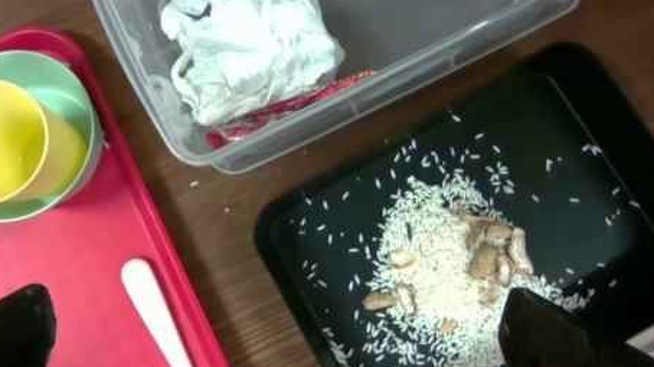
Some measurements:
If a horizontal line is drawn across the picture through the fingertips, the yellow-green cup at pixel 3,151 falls above it.
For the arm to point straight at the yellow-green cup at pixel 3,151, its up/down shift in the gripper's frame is 7 cm down.
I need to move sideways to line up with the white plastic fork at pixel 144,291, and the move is 10 cm left.
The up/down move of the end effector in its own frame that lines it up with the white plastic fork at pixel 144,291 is 17 cm down.
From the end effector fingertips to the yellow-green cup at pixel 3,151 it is 30 cm.
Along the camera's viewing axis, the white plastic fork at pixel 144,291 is 33 cm out.
